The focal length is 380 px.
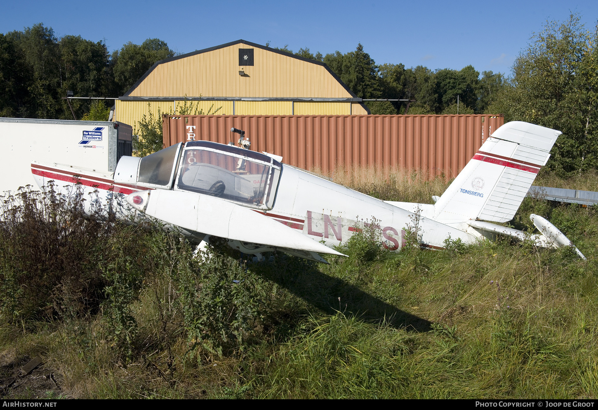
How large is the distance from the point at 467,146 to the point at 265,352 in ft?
41.7

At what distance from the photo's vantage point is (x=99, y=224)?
179 inches

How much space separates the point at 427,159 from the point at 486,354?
1112cm

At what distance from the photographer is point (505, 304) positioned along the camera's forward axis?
3842mm

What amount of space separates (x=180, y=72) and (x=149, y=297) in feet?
101

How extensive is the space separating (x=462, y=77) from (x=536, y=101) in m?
54.1

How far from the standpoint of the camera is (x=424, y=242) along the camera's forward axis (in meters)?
5.66

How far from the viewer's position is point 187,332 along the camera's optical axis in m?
3.22

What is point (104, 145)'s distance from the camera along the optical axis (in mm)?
7945

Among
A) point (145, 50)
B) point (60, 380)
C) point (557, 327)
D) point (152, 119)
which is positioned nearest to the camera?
point (60, 380)

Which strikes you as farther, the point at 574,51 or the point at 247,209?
the point at 574,51

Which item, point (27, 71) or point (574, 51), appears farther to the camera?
point (27, 71)

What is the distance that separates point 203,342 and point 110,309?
2.97 ft

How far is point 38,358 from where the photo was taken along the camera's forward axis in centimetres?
323

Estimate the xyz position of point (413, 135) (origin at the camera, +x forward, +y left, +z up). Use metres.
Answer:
(13.70, -4.11, 2.49)

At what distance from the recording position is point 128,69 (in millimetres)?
53594

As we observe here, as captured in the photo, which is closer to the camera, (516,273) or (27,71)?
(516,273)

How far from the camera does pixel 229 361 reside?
3.04 meters

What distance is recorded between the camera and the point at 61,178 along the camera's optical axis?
15.9ft

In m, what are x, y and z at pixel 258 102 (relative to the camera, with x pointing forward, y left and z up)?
(31.14, 3.27, 8.32)

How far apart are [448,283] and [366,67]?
196ft

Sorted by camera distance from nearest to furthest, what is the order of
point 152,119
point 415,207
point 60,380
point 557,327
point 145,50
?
point 60,380 < point 557,327 < point 415,207 < point 152,119 < point 145,50

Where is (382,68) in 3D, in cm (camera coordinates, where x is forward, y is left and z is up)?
(6638, -1447, 2366)
